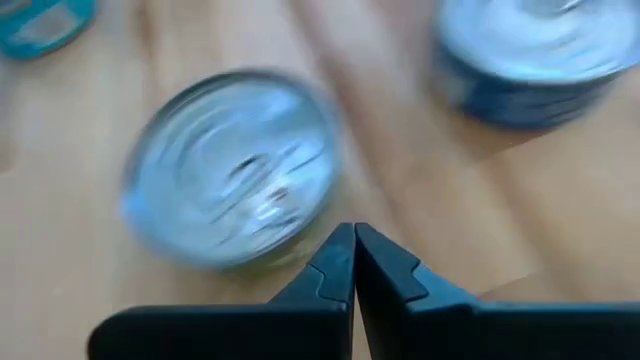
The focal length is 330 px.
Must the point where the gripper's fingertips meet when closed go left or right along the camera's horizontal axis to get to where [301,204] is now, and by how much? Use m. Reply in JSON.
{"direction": "left", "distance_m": 0.019}

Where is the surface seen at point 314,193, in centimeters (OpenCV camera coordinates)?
(-0.4, 0.5, 11.4)

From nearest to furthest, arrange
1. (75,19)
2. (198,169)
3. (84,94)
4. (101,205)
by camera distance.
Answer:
(198,169) → (101,205) → (84,94) → (75,19)

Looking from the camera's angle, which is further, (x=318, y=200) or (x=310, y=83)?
(x=310, y=83)

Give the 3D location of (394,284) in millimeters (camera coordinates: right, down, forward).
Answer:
(14, 21, 65)

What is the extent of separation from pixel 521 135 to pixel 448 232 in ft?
0.195

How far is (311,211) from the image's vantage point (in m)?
0.111

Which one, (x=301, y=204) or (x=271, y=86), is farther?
(x=271, y=86)

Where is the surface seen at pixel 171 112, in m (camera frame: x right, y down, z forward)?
(-0.067, -0.030, 0.141)

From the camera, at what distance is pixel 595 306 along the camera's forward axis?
35 millimetres

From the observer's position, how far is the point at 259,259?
107 mm

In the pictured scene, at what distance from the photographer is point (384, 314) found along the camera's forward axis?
0.226 ft

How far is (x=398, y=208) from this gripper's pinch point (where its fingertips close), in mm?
39

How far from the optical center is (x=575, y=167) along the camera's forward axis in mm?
138

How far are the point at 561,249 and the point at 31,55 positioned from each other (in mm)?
327

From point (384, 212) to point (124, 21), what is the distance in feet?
0.756

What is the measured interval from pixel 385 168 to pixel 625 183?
0.321 ft

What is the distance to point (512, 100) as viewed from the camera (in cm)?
13.5

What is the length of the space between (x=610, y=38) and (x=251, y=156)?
150 millimetres

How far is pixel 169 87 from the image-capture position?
19.3cm

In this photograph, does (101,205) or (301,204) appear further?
(101,205)

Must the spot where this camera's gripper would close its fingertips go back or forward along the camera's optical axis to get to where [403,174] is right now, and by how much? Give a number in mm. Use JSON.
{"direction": "forward", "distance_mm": 39}

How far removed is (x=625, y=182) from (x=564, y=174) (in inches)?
0.88

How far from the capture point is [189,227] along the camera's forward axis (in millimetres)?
114

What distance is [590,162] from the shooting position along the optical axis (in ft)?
0.454

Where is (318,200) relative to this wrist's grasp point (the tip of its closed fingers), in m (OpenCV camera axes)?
(-0.013, -0.012, 0.003)

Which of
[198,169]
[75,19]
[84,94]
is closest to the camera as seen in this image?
[198,169]
